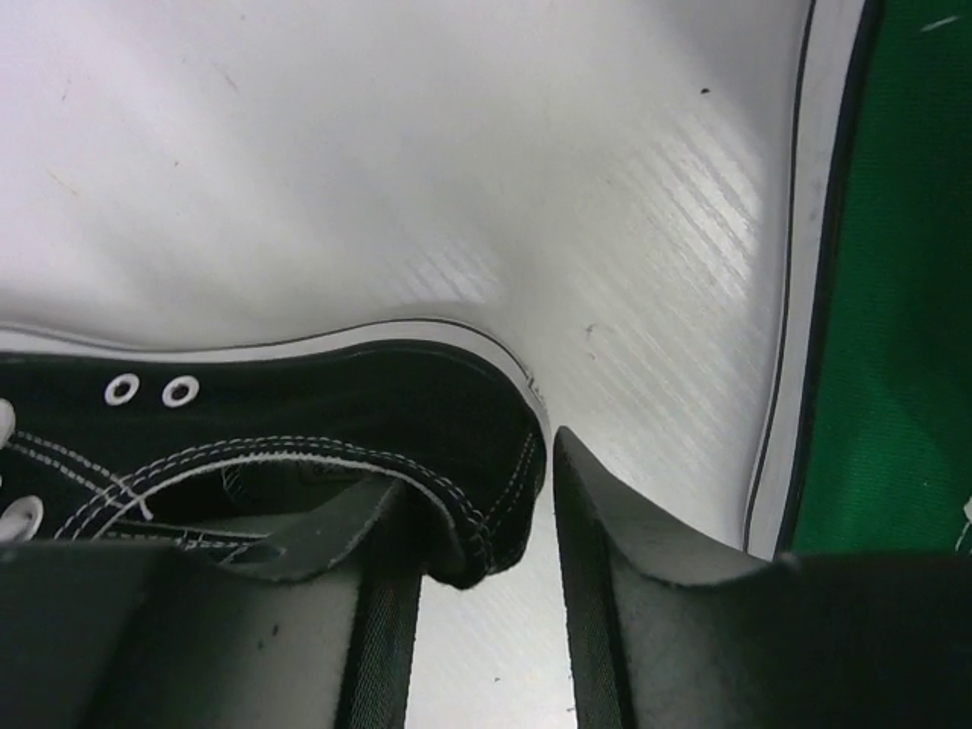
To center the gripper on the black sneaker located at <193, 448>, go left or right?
left

